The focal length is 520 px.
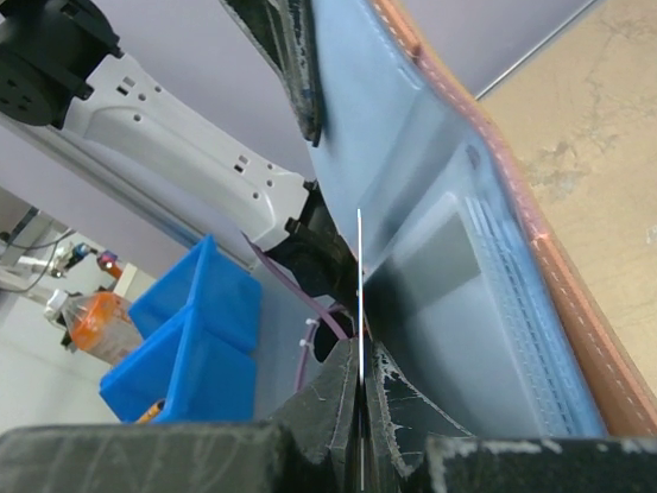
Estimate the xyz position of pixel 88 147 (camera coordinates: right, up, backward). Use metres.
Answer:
(-0.327, 0.135, -0.736)

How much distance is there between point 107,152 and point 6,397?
2.494 m

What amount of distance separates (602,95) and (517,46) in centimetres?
24.1

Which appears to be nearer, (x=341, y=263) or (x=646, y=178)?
(x=646, y=178)

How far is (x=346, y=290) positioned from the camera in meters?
0.511

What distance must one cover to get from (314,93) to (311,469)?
0.124 meters

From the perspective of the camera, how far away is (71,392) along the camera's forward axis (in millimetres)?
2863

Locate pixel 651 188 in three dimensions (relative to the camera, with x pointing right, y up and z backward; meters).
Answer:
(0.256, 0.046, -0.389)

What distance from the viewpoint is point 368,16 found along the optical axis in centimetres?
10.4

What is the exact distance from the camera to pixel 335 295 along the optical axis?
1.670ft

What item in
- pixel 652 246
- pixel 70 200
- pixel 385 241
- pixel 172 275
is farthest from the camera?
pixel 70 200

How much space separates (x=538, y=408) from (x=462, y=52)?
0.697 metres

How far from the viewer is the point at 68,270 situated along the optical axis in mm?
1533

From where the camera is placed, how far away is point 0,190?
1137 millimetres

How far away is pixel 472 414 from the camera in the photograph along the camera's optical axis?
0.371ft

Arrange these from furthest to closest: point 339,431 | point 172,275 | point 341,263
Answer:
point 172,275 > point 341,263 > point 339,431

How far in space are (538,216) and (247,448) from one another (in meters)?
0.072

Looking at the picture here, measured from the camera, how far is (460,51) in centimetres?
69.8

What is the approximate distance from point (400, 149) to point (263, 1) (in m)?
0.092

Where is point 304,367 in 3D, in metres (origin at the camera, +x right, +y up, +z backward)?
(-0.026, -0.139, -0.591)

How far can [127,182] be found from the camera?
759 millimetres

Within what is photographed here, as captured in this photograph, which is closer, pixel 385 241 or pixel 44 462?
pixel 44 462

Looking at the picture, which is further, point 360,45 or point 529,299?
point 360,45
